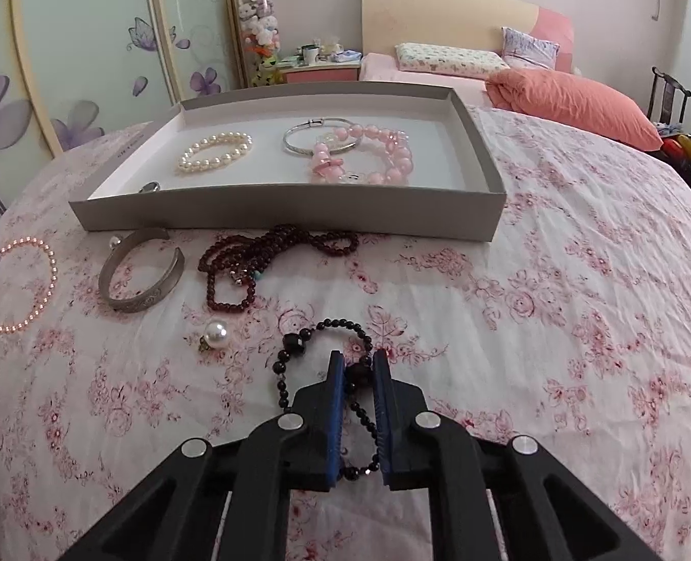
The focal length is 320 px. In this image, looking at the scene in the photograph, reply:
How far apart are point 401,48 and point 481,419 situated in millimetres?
1977

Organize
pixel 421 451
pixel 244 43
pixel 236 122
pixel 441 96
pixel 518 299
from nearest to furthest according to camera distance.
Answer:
pixel 421 451, pixel 518 299, pixel 441 96, pixel 236 122, pixel 244 43

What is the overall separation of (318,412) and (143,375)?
0.337 feet

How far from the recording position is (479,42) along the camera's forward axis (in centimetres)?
147.9

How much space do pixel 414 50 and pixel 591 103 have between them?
1081 millimetres

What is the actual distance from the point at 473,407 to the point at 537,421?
0.031 meters

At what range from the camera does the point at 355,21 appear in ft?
5.080

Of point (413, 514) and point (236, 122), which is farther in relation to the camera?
point (236, 122)

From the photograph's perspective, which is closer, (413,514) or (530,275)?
(413,514)

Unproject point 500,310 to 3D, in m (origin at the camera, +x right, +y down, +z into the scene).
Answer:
(0.076, 0.015, 0.141)

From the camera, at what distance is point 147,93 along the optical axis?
103.8 centimetres

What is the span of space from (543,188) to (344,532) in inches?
10.12

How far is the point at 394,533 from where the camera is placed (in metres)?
0.084

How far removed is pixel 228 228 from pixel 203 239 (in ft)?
0.058

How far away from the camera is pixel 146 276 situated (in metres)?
0.170

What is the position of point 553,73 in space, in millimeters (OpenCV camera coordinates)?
(812, -827, 841)

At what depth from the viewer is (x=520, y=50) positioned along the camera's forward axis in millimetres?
1366

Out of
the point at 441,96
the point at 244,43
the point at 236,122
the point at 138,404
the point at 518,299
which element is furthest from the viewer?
the point at 244,43

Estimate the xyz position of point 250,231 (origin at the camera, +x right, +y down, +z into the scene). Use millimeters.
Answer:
(-58, -30, 186)

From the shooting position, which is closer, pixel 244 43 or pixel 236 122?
pixel 236 122

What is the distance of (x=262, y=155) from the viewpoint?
0.249 metres

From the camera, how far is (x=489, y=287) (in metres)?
0.151

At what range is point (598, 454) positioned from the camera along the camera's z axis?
88 millimetres
